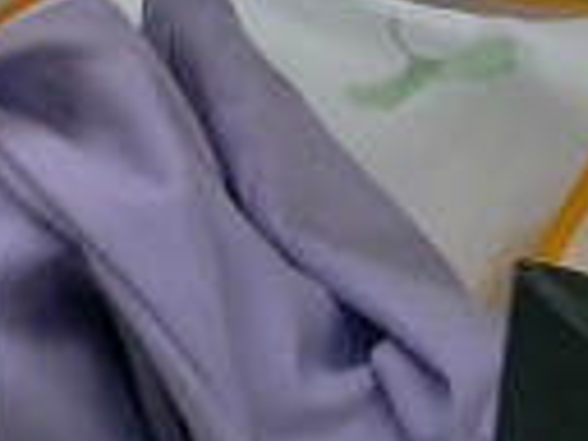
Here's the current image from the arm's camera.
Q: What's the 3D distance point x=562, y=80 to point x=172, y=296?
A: roughly 249 mm
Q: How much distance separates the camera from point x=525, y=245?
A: roughly 268 mm
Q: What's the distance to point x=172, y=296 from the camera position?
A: roughly 113 mm
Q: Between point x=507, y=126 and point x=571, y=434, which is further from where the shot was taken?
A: point x=507, y=126
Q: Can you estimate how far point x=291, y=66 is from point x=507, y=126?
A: roughly 70 mm
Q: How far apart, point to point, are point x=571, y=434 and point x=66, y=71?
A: roughly 80 mm
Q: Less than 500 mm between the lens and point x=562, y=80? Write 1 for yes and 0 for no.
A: 1
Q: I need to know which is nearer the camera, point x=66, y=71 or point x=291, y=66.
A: point x=66, y=71
